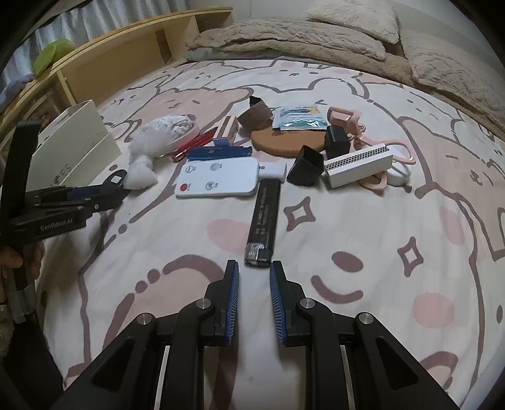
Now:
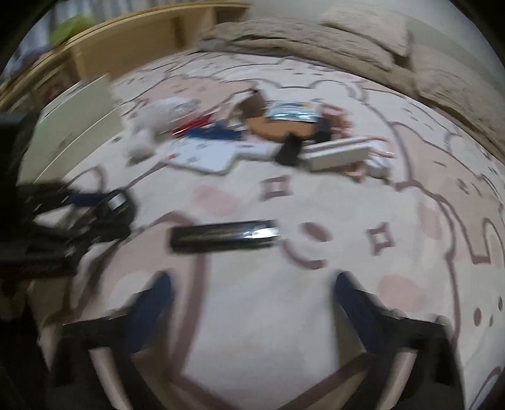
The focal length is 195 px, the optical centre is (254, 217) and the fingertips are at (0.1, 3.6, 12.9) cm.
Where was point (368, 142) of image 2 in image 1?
[388, 149]
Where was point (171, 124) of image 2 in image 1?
[172, 145]
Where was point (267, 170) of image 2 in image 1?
[286, 193]
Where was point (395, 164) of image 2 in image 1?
[413, 168]
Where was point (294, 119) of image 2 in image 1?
[303, 128]
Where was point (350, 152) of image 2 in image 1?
[373, 164]
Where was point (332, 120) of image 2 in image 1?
[346, 127]
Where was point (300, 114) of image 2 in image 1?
[307, 122]
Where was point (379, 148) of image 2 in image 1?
[400, 155]
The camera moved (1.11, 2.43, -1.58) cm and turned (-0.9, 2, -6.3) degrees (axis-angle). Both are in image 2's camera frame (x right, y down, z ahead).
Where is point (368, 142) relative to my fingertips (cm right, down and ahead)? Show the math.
Same point in image 1: (388, 149)
Lens distortion: too large to triangulate
Depth by eye ≈ 15.5 cm
Right of the camera ≈ 11.0 cm
Down from the camera ≈ -7.3 cm
Offset = (right, down, depth) - fingertips = (11.0, -7.3, 15.5) - (0.1, 3.6, 12.9) = (10.9, -10.9, 2.6) cm
Between the fingers? no
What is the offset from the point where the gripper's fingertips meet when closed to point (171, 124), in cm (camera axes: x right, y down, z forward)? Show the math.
Same point in image 1: (172, 145)
Lens distortion: too large to triangulate
Depth by eye ≈ 23.6 cm
Right of the camera ≈ -11.7 cm
Down from the camera ≈ -13.2 cm
Offset = (right, down, depth) - fingertips = (-11.7, -13.2, 23.6) - (0.1, 3.6, 12.9) = (-11.8, -16.8, 10.7) cm
Between the fingers? no
